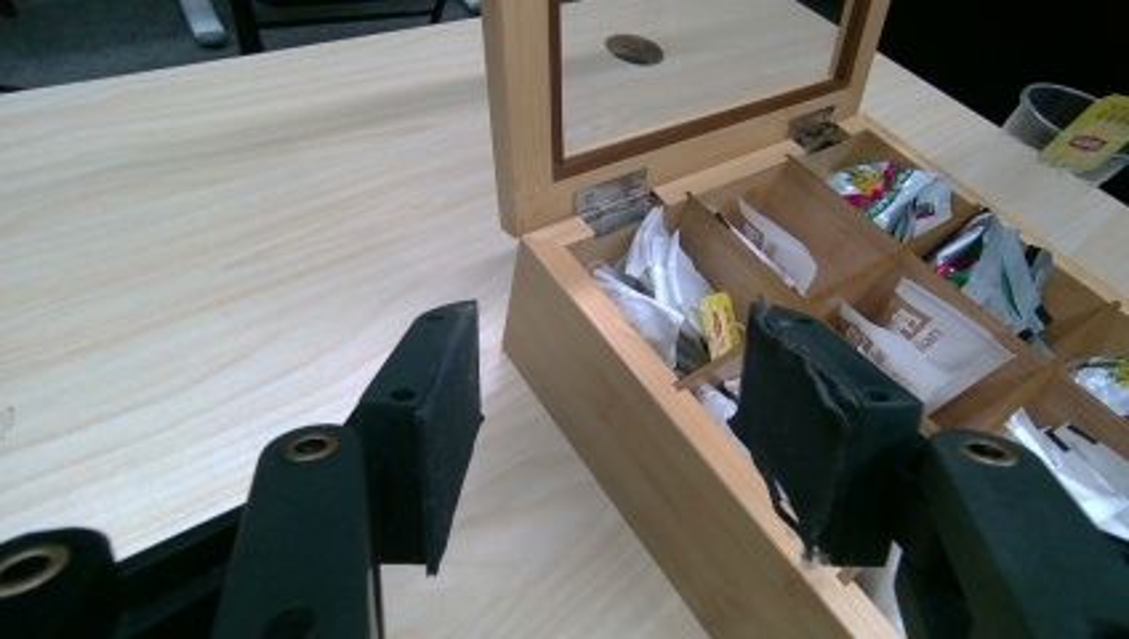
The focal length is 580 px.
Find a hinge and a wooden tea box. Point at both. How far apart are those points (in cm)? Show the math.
Hinge: at (613, 203), depth ≈ 23.7 cm
Wooden tea box: at (669, 115), depth ≈ 24.6 cm
Difference in the image plane ≈ 4.6 cm
Depth difference = 24.6 − 23.7 = 0.9 cm
Straight-line distance = √(difference in the image plane² + depth difference²) = √(4.6² + 0.9²) = 4.7 cm
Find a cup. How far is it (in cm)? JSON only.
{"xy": [1053, 102], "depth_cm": 33.9}
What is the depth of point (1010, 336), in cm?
22.5
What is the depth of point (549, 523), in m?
0.227
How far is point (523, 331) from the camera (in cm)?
24.6
